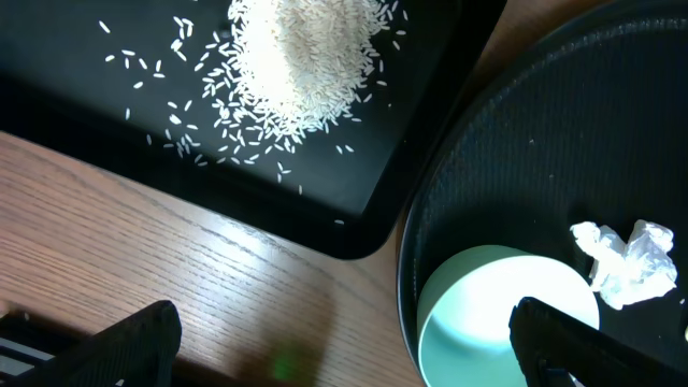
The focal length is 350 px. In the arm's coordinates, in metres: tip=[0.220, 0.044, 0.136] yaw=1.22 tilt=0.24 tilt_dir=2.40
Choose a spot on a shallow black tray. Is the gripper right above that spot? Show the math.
Shallow black tray: pixel (68, 91)
Going straight down, the gripper lands at: (325, 192)
Gap right in the picture ≈ -0.156 m
Gap up in the picture ≈ 0.063 m
Picture right, in the arm's axes = (cos(yaw), sin(yaw)) = (cos(1.22), sin(1.22)) = (0.344, 0.939)
Picture up, in the arm's axes = (-sin(yaw), cos(yaw)) = (-0.939, 0.344)
Move = gap right · picture right + gap up · picture up = -0.156 · (0.344, 0.939) + 0.063 · (-0.939, 0.344) = (-0.113, -0.125) m
New position = tip + move = (0.220, 0.044) + (-0.113, -0.125) = (0.107, -0.081) m
Length of the move = √((-0.113)² + (-0.125)²) = 0.169 m
Lined up (within 0.02 m)? 0.169 ≥ 0.02, so no
